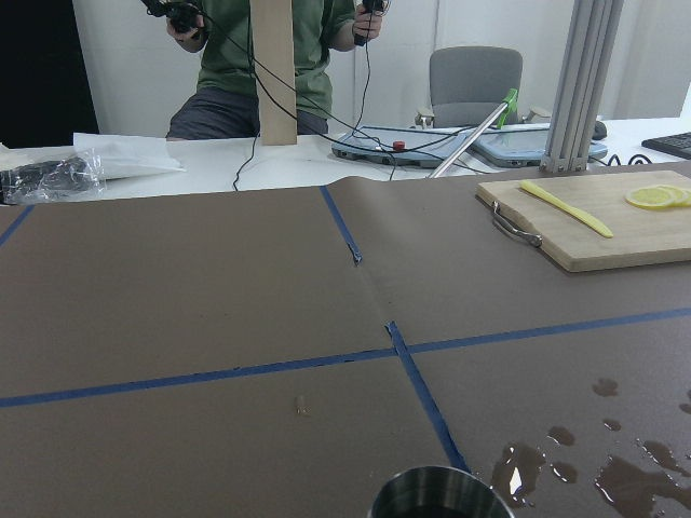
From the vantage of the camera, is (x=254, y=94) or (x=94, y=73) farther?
(x=94, y=73)

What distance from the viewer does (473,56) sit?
227.4cm

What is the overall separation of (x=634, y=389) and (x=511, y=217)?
0.301 metres

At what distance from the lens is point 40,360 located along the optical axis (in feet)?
1.311

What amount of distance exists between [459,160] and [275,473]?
1.020m

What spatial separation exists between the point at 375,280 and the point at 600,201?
356mm

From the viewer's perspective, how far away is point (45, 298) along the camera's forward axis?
0.480m

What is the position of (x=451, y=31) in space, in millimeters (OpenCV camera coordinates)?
(538, -1172, 2554)

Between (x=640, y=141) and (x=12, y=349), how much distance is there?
59.30 inches

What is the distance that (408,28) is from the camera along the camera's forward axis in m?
2.504

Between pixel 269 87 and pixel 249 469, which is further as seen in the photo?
pixel 269 87

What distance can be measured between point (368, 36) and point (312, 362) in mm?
1271

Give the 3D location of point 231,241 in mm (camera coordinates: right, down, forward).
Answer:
(-134, -24, 589)

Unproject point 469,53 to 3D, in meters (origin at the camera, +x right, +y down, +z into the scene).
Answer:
(0.555, -0.942, 2.265)

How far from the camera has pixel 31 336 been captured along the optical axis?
1.403 feet

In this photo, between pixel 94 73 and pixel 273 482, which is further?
pixel 94 73

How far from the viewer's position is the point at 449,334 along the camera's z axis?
435 millimetres

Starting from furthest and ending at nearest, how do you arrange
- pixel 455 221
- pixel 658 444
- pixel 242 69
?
pixel 242 69 > pixel 455 221 > pixel 658 444

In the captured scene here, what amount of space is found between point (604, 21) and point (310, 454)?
70.6cm

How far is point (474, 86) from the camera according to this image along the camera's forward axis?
7.655 ft

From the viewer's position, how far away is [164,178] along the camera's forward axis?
1.079 metres

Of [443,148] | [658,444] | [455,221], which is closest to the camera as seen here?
[658,444]

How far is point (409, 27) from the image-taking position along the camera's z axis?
2502 mm
